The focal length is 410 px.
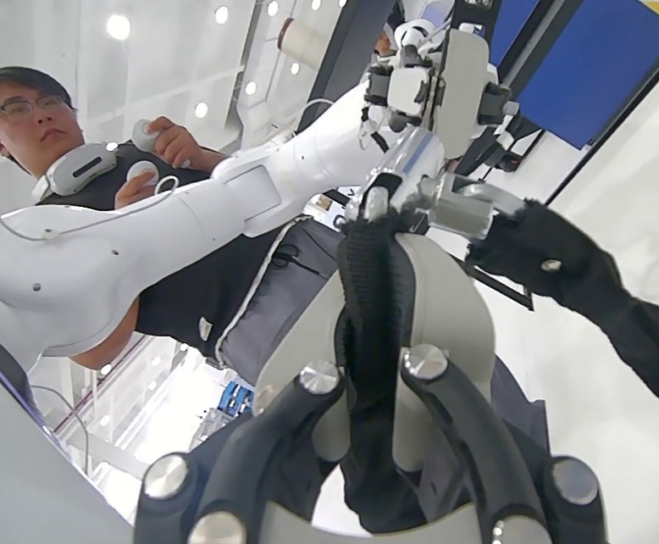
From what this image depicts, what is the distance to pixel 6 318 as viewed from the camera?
0.353 metres

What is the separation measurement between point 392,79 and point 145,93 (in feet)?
17.901

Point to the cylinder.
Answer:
[407, 163]

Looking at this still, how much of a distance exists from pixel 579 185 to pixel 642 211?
19.1cm

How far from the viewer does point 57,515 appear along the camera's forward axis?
28.1cm

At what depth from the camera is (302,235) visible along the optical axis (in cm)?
88.9

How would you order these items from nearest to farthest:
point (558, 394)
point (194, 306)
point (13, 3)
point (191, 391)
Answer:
1. point (558, 394)
2. point (194, 306)
3. point (13, 3)
4. point (191, 391)

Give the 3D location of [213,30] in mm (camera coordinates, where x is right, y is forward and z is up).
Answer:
(-1449, 5119, 2980)

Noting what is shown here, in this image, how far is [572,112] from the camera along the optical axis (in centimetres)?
165.4

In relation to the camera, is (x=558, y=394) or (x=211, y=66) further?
(x=211, y=66)

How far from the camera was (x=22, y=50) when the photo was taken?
143.58 inches

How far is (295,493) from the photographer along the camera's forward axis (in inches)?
3.11

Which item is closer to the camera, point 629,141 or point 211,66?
point 629,141

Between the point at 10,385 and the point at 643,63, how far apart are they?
2.159 metres

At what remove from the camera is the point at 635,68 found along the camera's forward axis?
1.494 metres

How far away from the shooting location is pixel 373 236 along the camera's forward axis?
0.103 m

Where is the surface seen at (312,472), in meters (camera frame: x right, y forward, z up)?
(-0.004, 0.085, -0.041)

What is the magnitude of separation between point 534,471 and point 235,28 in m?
6.245
